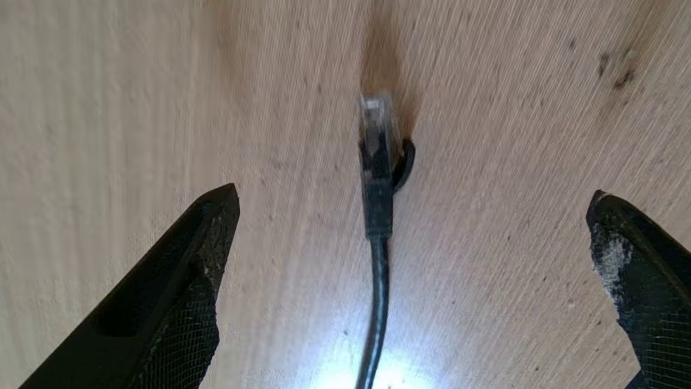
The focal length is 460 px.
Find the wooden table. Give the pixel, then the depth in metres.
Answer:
[66, 104], 0.144 metres

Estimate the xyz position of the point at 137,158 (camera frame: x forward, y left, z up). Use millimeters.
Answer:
(150, 66, 11)

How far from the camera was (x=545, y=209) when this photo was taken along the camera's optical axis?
0.137 metres

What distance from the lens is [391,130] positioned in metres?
0.126

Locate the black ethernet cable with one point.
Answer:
[378, 202]

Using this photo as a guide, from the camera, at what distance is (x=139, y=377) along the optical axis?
0.066 meters

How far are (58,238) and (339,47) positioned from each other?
124 millimetres

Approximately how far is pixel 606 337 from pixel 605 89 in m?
0.095

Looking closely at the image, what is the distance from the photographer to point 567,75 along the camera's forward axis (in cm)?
11.7

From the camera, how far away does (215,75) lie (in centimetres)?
13.3

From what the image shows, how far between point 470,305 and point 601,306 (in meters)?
0.046

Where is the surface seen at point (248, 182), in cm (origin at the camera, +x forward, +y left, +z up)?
(14.8, 3.0, 0.4)

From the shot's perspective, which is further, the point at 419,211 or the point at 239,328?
the point at 239,328

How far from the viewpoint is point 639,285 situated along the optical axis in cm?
8.6

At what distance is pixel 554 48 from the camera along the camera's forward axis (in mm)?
115

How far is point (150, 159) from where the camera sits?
5.89 inches

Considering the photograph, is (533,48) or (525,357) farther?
(525,357)

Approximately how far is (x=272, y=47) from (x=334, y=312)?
9.3 cm
